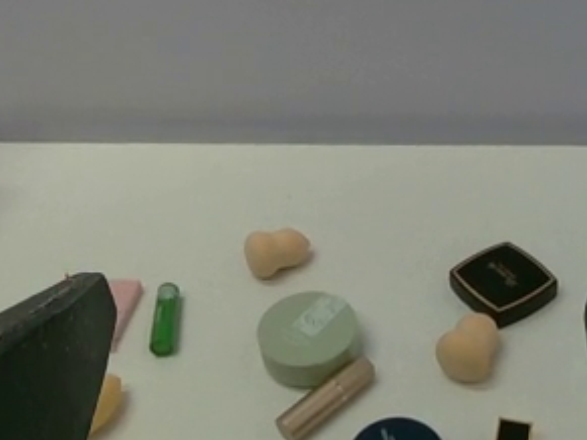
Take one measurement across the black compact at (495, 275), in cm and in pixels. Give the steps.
Physical span ≈ 6.6 cm
Edges: (475, 255), (532, 312)
Span in pixels = sqrt((532 - 475)^2 + (312 - 255)^2) = 81 px
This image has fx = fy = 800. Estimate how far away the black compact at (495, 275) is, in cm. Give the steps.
Depth = focal length * physical span / span in pixels = 800 * 6.6 / 81 = 65.2 cm
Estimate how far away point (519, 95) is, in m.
0.81
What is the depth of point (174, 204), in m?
0.78
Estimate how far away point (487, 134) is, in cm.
84.1
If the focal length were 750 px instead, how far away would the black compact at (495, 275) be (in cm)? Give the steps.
Depth = focal length * physical span / span in pixels = 750 * 6.6 / 81 = 61.1 cm
